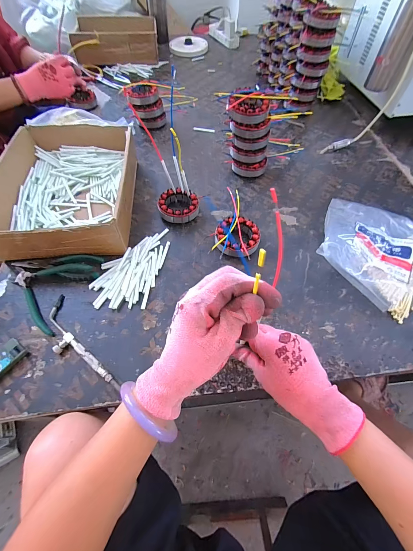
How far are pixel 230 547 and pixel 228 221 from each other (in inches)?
20.65

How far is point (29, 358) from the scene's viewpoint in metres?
0.38

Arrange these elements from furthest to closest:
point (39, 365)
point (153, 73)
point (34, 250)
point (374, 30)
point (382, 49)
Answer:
point (153, 73)
point (374, 30)
point (382, 49)
point (34, 250)
point (39, 365)

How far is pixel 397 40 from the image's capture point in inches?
22.95

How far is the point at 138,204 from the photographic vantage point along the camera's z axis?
1.832ft

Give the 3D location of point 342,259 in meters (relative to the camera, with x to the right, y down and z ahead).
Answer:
(0.225, -0.027, 0.411)

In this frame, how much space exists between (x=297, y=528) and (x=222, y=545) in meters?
0.15

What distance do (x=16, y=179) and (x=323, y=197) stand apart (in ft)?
2.19

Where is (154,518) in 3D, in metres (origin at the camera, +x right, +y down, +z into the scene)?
(-0.068, 0.314, 0.320)

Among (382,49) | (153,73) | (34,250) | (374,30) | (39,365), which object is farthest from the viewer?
(153,73)

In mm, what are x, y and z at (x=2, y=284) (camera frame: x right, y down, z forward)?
(-361, 15, 438)

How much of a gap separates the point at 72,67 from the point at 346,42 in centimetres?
83.9

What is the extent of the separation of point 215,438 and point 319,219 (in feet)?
2.42

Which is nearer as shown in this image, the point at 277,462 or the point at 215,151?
the point at 215,151

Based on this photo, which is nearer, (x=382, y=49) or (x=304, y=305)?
(x=304, y=305)

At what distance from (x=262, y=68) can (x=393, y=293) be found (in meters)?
0.91

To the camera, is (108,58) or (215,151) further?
(108,58)

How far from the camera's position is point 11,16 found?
1.18 m

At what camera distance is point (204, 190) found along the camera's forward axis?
0.59 metres

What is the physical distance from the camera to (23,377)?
14.29 inches

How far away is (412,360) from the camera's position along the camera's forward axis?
1.254 feet

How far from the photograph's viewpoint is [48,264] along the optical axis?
17.67 inches

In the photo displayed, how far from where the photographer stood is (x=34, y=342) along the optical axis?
0.39 m
